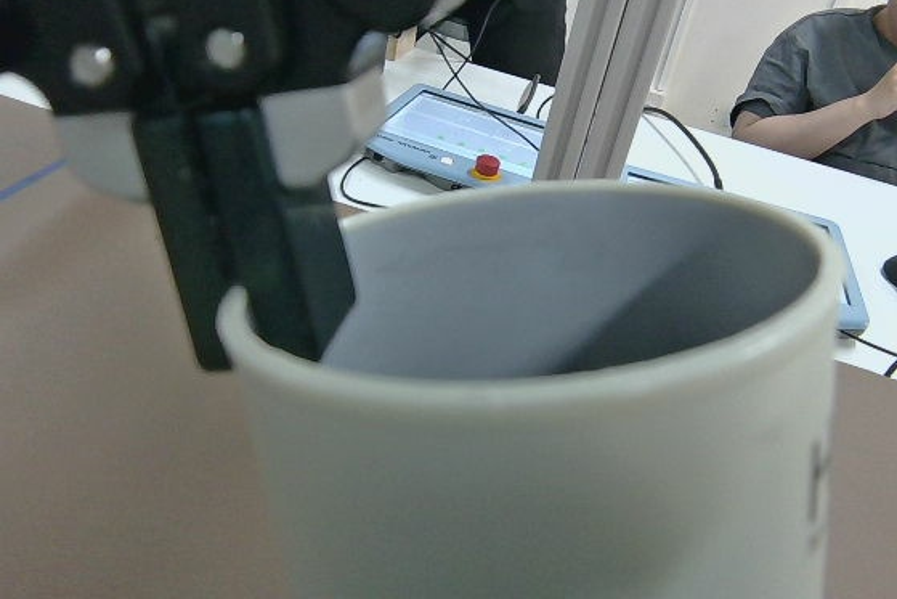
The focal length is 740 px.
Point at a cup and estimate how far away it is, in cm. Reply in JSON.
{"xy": [565, 399], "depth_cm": 7.7}
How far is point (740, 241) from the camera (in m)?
0.137
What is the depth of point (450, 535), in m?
0.083
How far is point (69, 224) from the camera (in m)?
0.532
